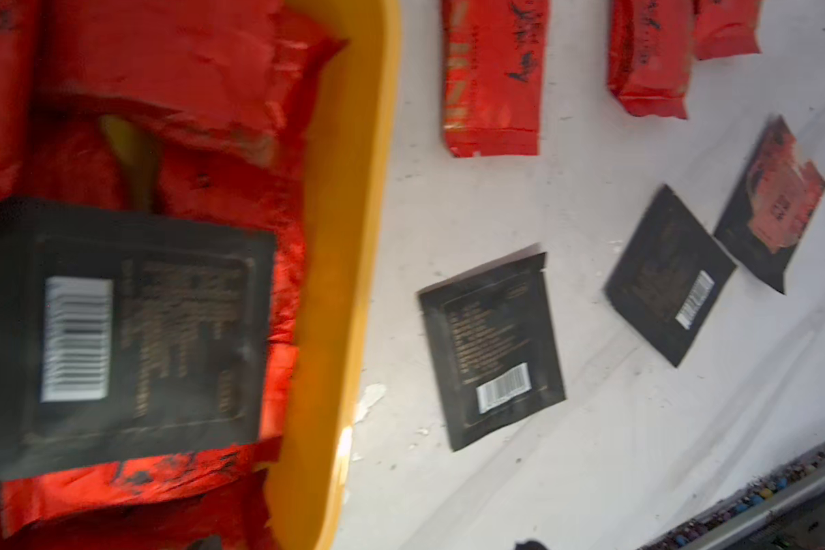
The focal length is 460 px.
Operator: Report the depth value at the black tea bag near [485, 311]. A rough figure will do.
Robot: around 0.25 metres
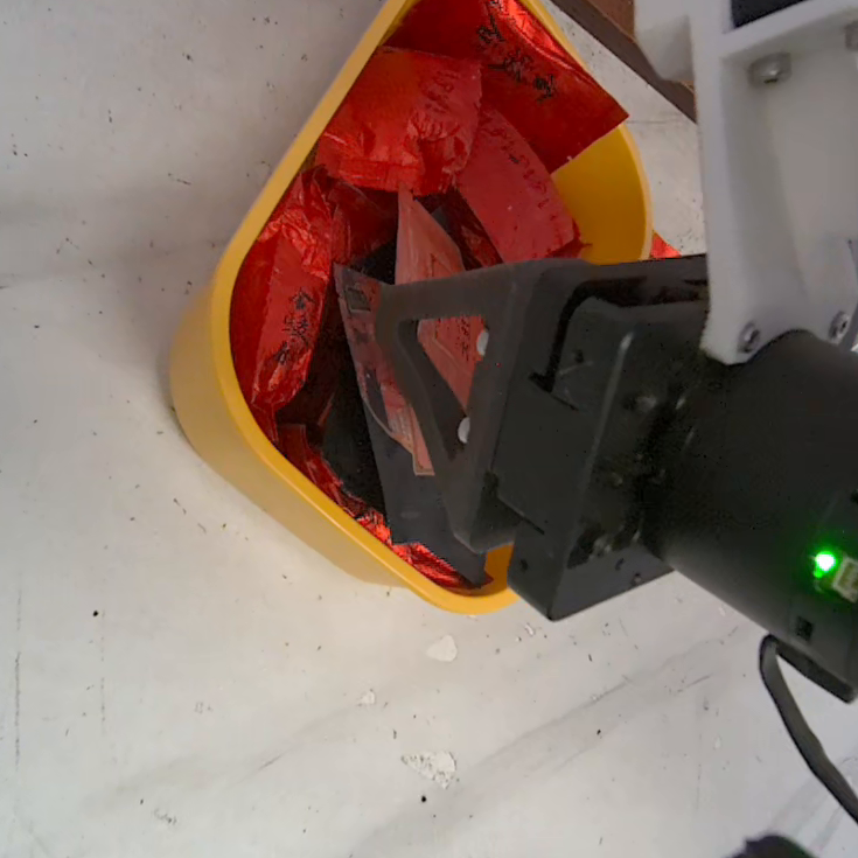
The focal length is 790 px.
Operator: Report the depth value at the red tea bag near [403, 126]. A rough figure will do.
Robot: around 0.30 metres
